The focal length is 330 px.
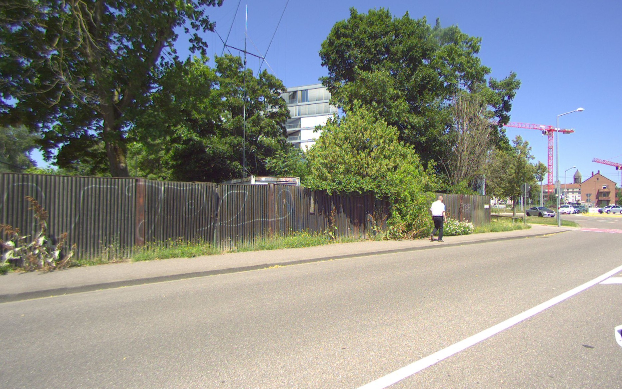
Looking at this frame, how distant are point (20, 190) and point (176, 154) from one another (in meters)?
23.3

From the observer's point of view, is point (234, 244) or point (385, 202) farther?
point (385, 202)

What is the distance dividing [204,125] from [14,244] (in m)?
22.3

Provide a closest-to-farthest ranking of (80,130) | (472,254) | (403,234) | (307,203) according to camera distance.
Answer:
(472,254), (307,203), (403,234), (80,130)

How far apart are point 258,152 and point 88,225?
20724 mm

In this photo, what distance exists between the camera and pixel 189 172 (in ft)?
94.3

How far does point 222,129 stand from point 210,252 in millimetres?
23096

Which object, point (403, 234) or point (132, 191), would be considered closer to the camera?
point (132, 191)

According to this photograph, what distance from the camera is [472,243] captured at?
12614 millimetres

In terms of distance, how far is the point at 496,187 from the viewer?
38.1m

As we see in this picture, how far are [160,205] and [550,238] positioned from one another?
1577 cm

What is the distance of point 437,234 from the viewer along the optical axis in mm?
13382

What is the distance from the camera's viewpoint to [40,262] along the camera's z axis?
7.35 metres

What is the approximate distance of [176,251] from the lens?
8.92 meters

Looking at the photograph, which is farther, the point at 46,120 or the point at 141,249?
the point at 46,120

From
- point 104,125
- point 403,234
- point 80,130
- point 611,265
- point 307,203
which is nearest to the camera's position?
point 611,265

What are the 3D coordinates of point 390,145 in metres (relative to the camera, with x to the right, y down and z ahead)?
(4.17, -2.46, 17.33)

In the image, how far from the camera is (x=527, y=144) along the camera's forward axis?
35.3m

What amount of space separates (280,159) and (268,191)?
61.3 ft

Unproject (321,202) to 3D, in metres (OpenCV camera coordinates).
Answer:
(0.41, 0.31, 12.40)

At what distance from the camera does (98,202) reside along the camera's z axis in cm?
818

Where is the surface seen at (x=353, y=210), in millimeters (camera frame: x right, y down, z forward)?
(1718, 643, 13449)

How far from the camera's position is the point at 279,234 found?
1114 centimetres
